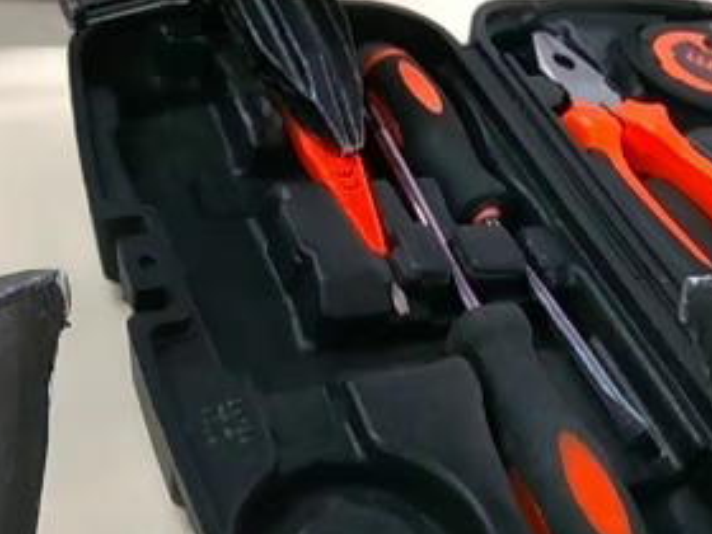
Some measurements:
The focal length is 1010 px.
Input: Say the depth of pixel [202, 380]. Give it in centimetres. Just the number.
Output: 23.9
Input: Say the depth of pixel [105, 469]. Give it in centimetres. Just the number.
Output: 24.1
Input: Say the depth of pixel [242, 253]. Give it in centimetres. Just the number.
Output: 29.0
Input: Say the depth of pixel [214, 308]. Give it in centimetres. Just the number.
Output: 27.1
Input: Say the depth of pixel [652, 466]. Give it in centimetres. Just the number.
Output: 25.6
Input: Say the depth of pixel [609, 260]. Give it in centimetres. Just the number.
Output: 29.3
